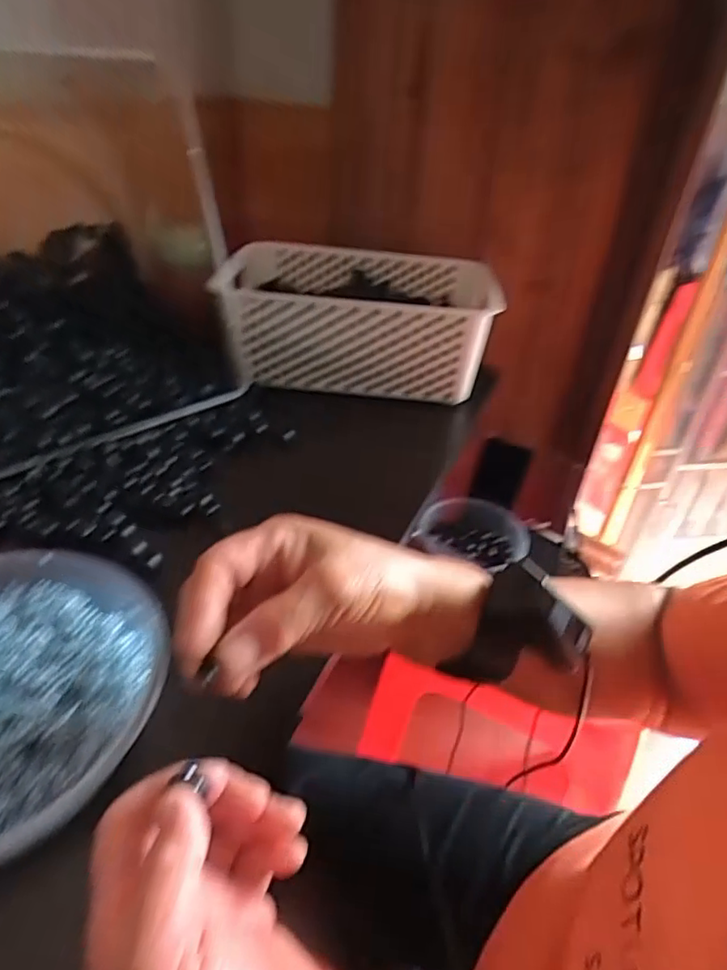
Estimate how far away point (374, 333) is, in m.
0.644
